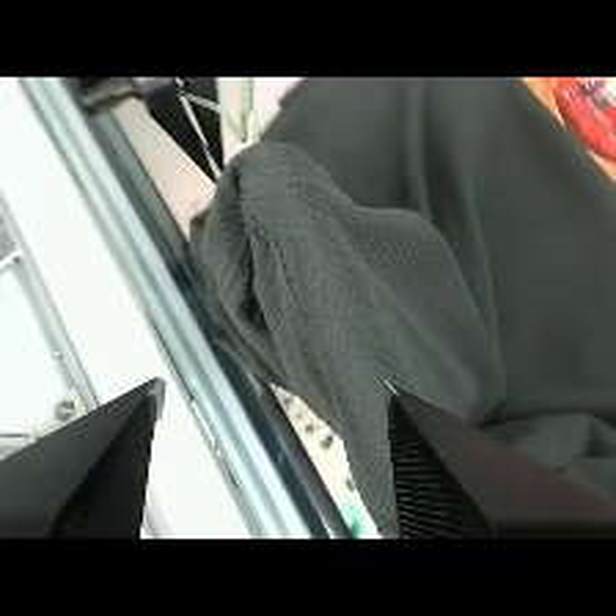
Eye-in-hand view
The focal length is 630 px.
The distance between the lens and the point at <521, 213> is 47.4 cm.
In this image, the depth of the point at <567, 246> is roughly 46.1 cm.
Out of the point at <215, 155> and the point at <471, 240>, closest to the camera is the point at <471, 240>.
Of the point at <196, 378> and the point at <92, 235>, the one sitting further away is the point at <92, 235>.
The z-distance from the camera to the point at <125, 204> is 65.4 cm.
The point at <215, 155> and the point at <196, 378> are 22.0 cm apart.
